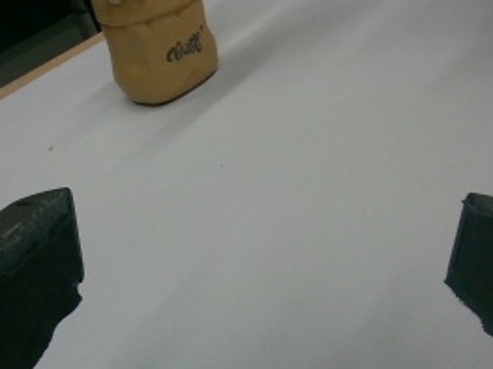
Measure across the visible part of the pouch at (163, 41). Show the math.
Physical size: about 7.3 cm
Opposite edges: (112, 57), (207, 28)
Size in pixels = sqrt((207 - 112)^2 + (57 - 28)^2) = 99 px
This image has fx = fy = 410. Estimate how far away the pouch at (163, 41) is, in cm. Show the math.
Depth = focal length * physical size / size in pixels = 410 * 7.3 / 99 = 30.2 cm
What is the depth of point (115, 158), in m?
0.272
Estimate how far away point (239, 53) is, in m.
0.351
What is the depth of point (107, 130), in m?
0.303
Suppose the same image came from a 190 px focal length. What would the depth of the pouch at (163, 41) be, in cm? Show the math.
Depth = focal length * physical size / size in pixels = 190 * 7.3 / 99 = 14.0 cm
